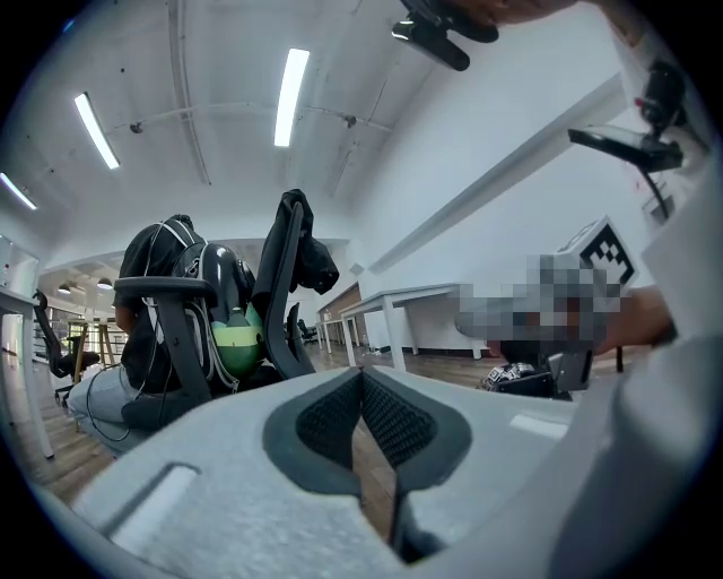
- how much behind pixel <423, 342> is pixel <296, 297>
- approx. 3.60 meters
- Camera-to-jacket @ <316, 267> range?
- approx. 0.75 meters
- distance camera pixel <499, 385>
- approx. 0.59 meters
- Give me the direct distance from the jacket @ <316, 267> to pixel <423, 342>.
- approx. 1.90 meters
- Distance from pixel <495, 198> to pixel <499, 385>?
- approx. 1.43 meters
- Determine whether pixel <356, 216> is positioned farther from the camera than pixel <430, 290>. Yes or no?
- yes
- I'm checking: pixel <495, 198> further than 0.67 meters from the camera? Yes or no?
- yes
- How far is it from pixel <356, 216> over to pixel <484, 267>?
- approx. 2.55 meters
